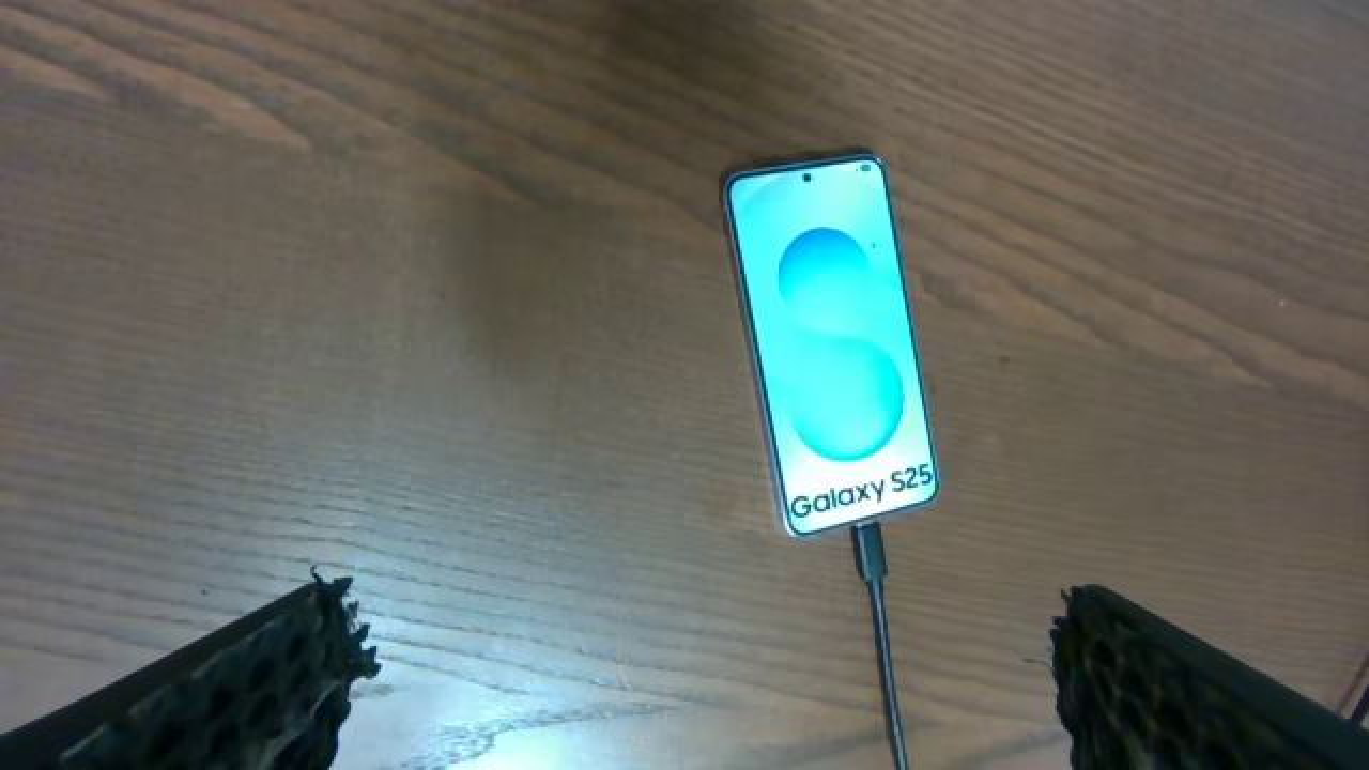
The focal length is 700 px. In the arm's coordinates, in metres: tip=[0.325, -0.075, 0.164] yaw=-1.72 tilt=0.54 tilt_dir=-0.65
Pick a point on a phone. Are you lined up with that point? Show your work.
Phone: pixel (809, 210)
Going straight down, the gripper lands at: (561, 479)
Error right in the picture ≈ 0.093 m
Error up in the picture ≈ 0.106 m
Picture right, in the arm's axes = (cos(yaw), sin(yaw)) = (cos(-1.72), sin(-1.72)) = (-0.149, -0.989)
Picture up, in the arm's axes = (-sin(yaw), cos(yaw)) = (0.989, -0.149)
Move = error right × picture right + error up × picture up = 0.093 × (-0.149, -0.989) + 0.106 × (0.989, -0.149) = (0.091, -0.108) m
Target = tip + move = (0.325, -0.075) + (0.091, -0.108) = (0.416, -0.183) m
Distance to move = √(0.091² + (-0.108)²) = 0.141 m
Lined up (within 0.02 m)? 0.141 ≥ 0.02, so no
